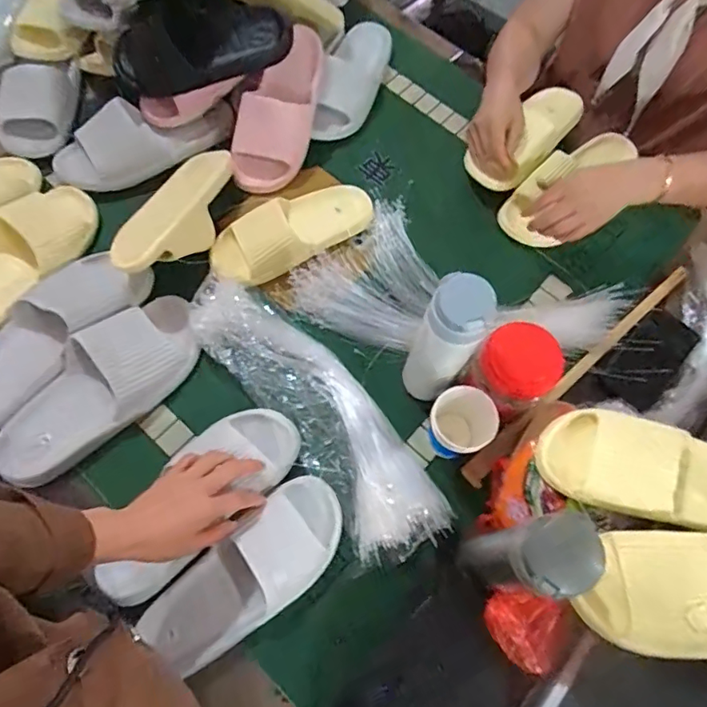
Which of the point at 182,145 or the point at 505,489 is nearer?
the point at 505,489

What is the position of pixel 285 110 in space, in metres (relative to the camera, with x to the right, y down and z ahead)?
(-0.108, -0.386, 0.837)

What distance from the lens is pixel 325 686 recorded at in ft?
1.835

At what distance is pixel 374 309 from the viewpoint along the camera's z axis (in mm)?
738

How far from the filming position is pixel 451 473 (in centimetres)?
67.7

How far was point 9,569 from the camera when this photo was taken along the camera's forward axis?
14.47 inches

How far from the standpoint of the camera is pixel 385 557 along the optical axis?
59.2 centimetres

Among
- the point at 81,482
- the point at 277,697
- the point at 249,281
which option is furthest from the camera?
the point at 249,281

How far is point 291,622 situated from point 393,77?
0.873 metres

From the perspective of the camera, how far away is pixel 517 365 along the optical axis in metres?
0.577

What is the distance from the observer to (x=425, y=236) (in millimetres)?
836

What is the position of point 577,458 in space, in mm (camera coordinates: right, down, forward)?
(240, 113, 563)

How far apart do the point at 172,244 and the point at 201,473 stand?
30.0cm

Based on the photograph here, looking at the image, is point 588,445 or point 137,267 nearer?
point 588,445

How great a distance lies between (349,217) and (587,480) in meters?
0.498

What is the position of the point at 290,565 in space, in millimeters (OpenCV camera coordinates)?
(-70, 235, 582)

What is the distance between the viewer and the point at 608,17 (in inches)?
37.03

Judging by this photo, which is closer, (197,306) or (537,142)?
(197,306)

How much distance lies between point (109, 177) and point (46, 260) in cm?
15.1

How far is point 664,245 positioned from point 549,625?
0.595 m

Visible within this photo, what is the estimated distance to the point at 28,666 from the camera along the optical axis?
29.9cm

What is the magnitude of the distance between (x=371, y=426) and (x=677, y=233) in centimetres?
56.0

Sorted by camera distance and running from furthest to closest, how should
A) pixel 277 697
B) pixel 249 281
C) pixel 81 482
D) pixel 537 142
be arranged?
pixel 537 142, pixel 249 281, pixel 81 482, pixel 277 697
